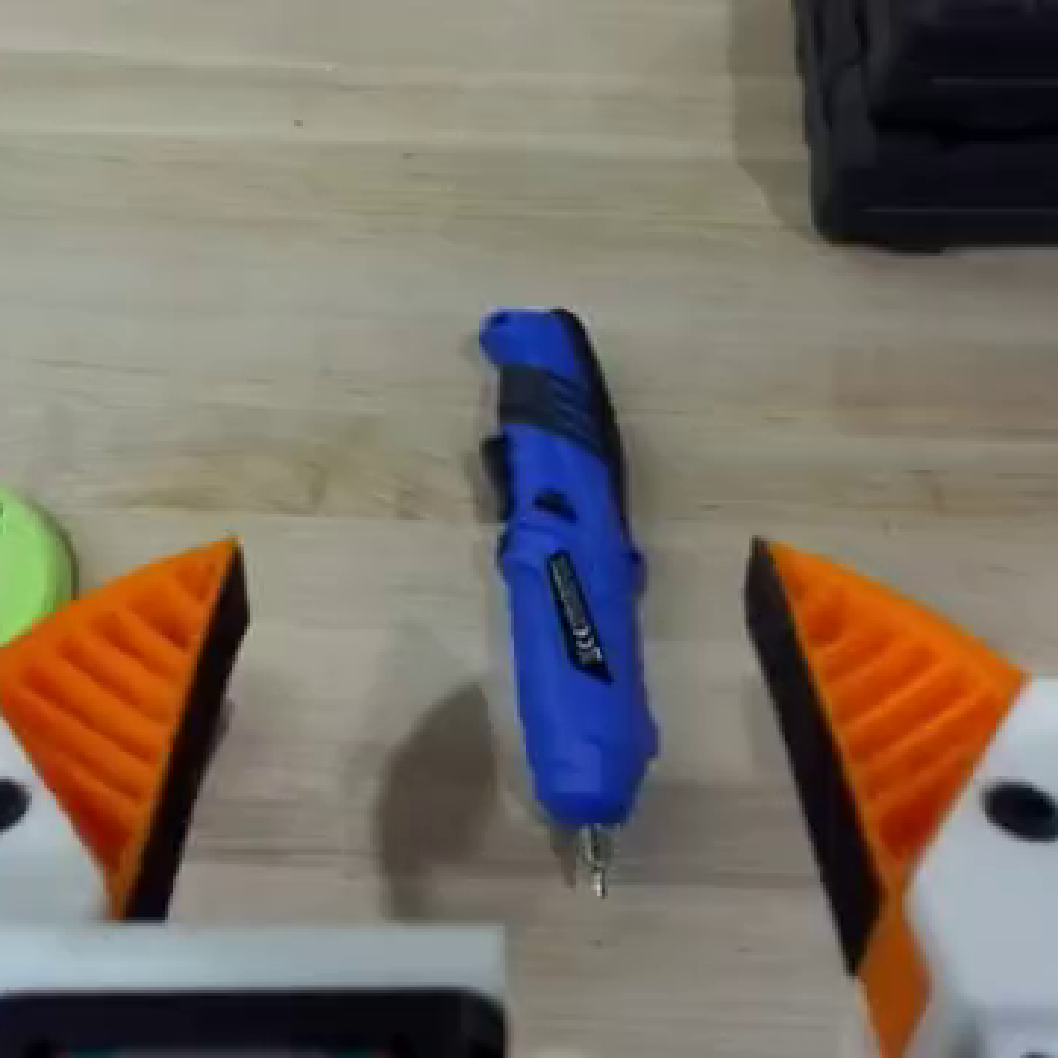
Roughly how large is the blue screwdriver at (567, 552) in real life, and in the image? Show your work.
Actual size ≈ 21.3 cm
Edges: (535, 311), (610, 861)
Size in pixels = √((610 - 535)² + (861 - 311)²) = 555 px
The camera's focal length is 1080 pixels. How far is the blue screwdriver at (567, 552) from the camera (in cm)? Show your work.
Depth = focal length × actual size / size in pixels = 1080 × 21.3 / 555 = 41.4 cm
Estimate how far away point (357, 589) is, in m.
0.433
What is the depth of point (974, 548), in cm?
43.7
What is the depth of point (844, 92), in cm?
43.9
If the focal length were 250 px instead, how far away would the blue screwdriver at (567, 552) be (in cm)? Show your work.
Depth = focal length × actual size / size in pixels = 250 × 21.3 / 555 = 9.6 cm
